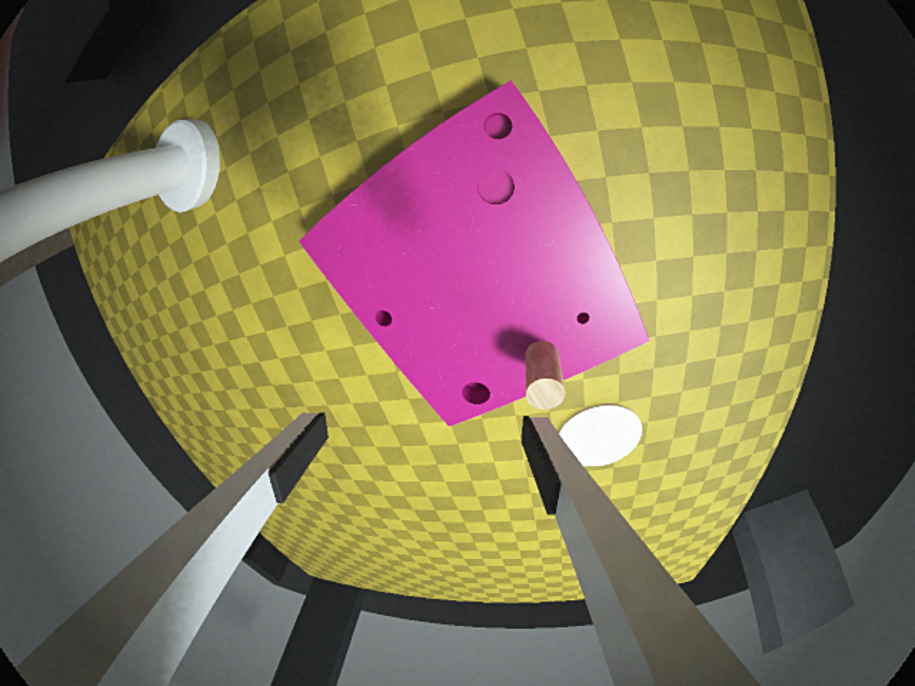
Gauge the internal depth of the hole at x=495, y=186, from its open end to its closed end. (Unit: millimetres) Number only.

5

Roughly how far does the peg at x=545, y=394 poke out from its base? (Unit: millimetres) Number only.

44

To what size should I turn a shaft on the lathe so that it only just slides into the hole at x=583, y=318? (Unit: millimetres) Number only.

9

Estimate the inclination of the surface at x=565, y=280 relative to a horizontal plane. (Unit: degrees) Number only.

0

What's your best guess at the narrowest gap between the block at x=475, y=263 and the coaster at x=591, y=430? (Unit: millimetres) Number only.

64

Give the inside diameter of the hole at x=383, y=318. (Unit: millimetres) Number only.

13

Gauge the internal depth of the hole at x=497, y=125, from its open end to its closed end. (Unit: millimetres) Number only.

11

